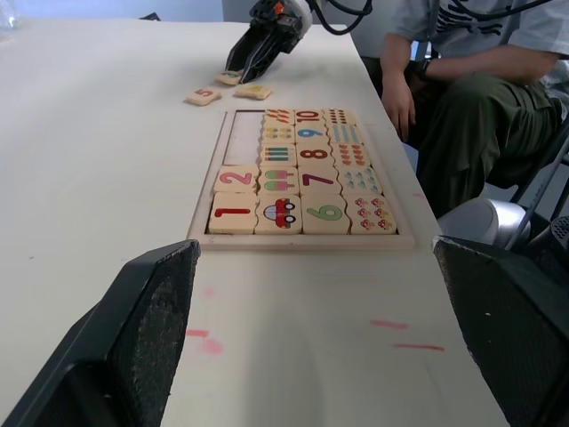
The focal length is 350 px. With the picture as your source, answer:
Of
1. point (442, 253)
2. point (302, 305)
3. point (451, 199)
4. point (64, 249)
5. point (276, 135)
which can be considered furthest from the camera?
point (451, 199)

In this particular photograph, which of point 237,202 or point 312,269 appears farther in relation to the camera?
point 237,202

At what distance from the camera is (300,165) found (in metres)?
0.27

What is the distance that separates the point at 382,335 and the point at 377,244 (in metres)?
0.06

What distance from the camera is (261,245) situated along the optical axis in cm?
20.4

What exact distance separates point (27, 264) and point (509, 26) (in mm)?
1019

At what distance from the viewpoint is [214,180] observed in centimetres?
25.5

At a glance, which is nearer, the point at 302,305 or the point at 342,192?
the point at 302,305

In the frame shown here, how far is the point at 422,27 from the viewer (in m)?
0.94

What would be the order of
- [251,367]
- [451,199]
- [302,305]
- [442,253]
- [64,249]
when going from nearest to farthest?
[442,253], [251,367], [302,305], [64,249], [451,199]

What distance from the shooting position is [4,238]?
0.672 feet

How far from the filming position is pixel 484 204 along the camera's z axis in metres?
0.41

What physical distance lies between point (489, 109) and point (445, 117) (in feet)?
0.30

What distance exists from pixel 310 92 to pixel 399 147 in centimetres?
14.5

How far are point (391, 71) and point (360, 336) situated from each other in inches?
35.28

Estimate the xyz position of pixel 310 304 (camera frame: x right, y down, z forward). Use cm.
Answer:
(1.3, 4.5, 17.3)

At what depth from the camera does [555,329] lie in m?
0.06

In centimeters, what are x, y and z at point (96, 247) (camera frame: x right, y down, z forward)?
(-10.9, 2.0, 20.1)

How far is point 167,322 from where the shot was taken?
0.08 metres

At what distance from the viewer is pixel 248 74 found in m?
0.42

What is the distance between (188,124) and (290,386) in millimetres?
265

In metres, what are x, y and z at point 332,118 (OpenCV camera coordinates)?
(0.045, -0.091, 0.337)

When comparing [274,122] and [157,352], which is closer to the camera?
[157,352]
